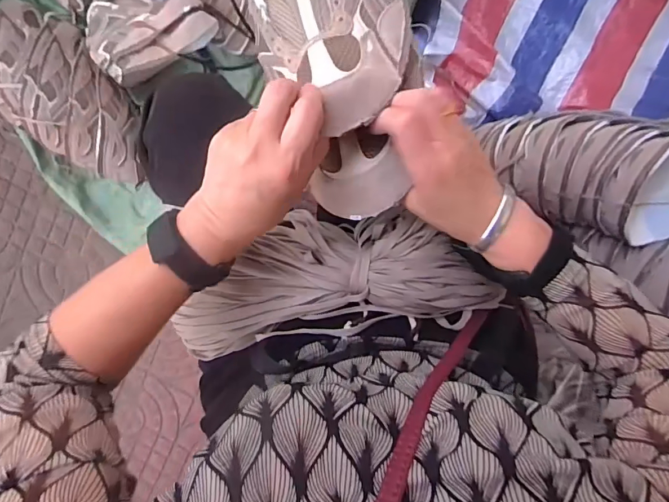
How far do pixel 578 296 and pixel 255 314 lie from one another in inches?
11.33

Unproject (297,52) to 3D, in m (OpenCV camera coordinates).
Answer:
(-0.031, -0.166, 0.361)

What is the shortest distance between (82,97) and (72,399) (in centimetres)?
67.8

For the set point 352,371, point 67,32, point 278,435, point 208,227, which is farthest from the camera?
point 67,32

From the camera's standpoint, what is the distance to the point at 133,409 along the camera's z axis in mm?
982

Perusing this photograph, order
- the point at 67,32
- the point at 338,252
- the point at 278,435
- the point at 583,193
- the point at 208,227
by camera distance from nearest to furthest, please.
the point at 278,435 → the point at 208,227 → the point at 338,252 → the point at 583,193 → the point at 67,32

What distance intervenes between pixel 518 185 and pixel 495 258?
401 millimetres

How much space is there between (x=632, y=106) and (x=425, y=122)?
73.2 centimetres

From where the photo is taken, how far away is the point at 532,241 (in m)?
0.347

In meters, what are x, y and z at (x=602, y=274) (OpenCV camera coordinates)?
(0.215, 0.019, 0.351)

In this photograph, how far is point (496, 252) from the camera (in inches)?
13.88

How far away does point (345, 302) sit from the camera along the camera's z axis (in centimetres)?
40.4

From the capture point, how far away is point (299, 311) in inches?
16.53

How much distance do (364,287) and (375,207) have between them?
8.1 centimetres

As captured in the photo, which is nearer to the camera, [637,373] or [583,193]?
[637,373]

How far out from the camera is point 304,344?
0.409m

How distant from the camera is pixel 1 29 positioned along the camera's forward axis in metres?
0.794

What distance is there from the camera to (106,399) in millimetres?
333

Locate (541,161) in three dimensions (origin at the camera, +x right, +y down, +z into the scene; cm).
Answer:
(32.0, -13.9, 67.4)

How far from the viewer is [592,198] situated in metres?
0.651

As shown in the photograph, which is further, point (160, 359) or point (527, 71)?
point (160, 359)

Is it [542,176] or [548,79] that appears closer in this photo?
[542,176]

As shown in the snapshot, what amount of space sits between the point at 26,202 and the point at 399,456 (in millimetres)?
1050
